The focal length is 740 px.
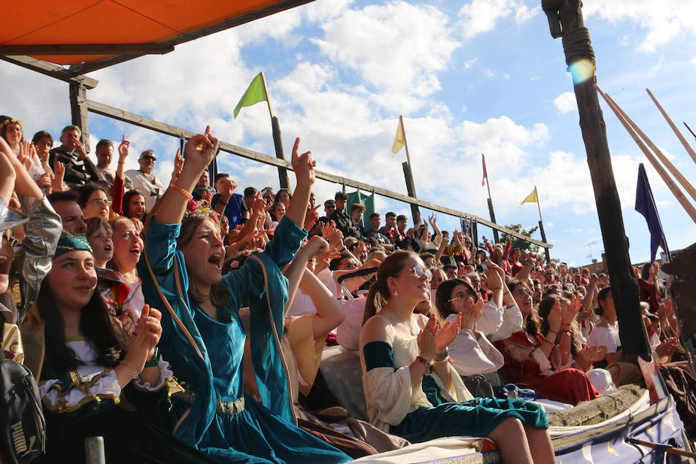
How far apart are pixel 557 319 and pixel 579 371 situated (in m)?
0.56

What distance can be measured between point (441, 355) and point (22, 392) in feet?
8.30

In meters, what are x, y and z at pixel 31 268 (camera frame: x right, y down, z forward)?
(-1.07, 0.12, 2.44)

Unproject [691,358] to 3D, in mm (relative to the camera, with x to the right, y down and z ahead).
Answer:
(1812, 671, 4070)

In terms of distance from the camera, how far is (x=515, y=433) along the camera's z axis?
3.51 metres

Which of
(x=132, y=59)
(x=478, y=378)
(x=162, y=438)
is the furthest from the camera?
(x=132, y=59)

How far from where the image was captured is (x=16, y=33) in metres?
5.41

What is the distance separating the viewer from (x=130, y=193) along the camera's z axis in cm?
539

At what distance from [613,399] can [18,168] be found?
13.7 ft

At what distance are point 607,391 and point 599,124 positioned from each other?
2089 mm

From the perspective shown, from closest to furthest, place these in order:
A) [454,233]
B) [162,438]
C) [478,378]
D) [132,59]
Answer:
1. [162,438]
2. [478,378]
3. [132,59]
4. [454,233]

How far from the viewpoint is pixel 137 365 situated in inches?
96.9

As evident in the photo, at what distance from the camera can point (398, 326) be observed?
3.96 m

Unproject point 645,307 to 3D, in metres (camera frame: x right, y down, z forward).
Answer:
(2.76, 0.70, 7.12)

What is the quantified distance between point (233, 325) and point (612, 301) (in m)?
5.42

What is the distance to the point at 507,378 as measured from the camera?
234 inches

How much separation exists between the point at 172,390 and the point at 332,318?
1.23 meters

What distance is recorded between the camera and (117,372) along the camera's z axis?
8.13 ft

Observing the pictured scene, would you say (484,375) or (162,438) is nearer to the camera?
(162,438)

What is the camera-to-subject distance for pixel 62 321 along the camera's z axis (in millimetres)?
2585

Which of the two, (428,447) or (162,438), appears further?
(428,447)

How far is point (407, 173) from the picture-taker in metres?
14.8
